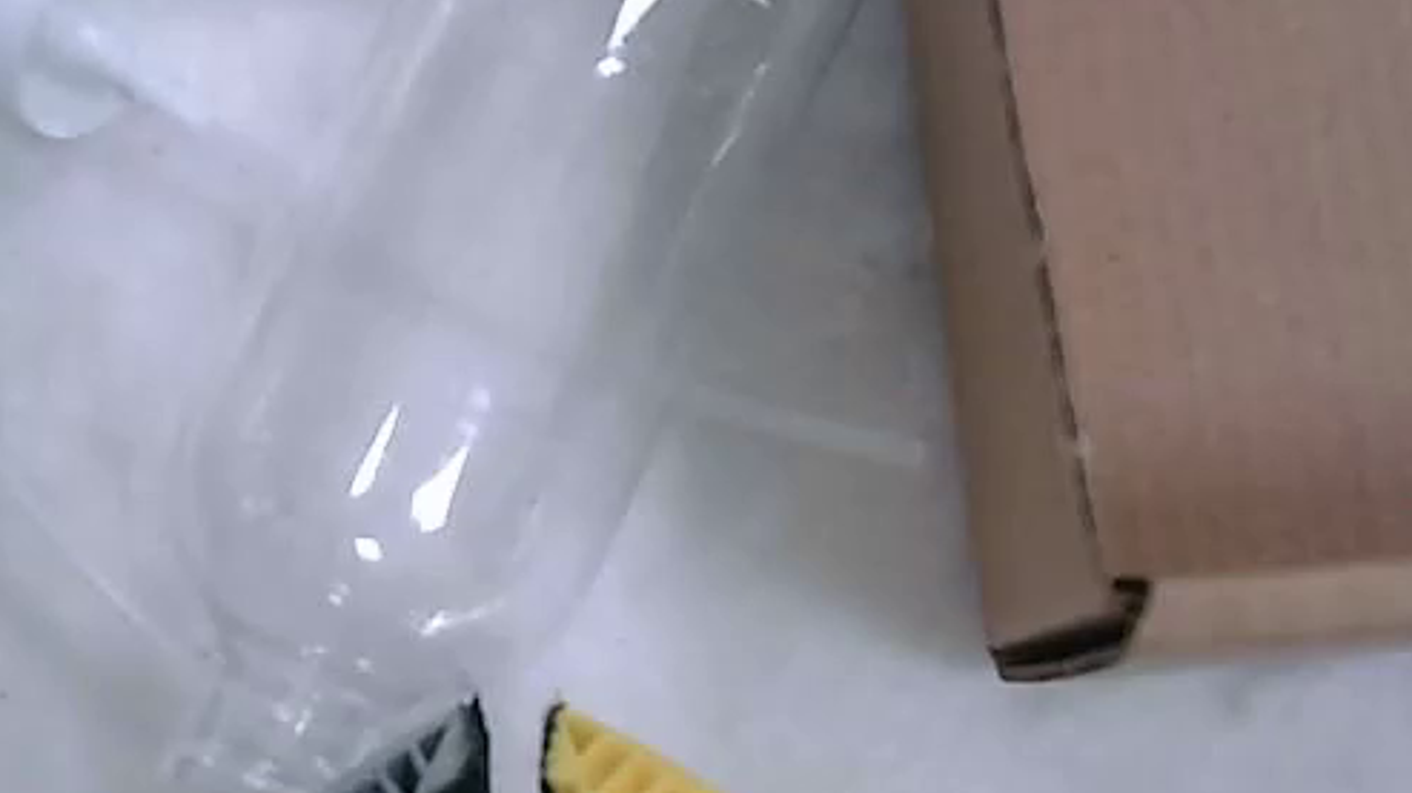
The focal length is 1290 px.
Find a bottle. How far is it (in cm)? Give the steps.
Pixel: (419, 450)
Edge pixels: (327, 207), (664, 384)
Apparent size = sqrt((664 - 327)^2 + (384 - 207)^2) = 381 px
True size ≈ 4.7 cm
Distance from the camera = focal length * true size / apparent size = 1290 * 4.7 / 381 = 15.9 cm
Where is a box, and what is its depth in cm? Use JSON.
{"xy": [1204, 41], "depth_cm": 14.5}
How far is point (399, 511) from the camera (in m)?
0.15
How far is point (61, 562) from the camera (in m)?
0.15
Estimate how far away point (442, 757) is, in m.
0.12
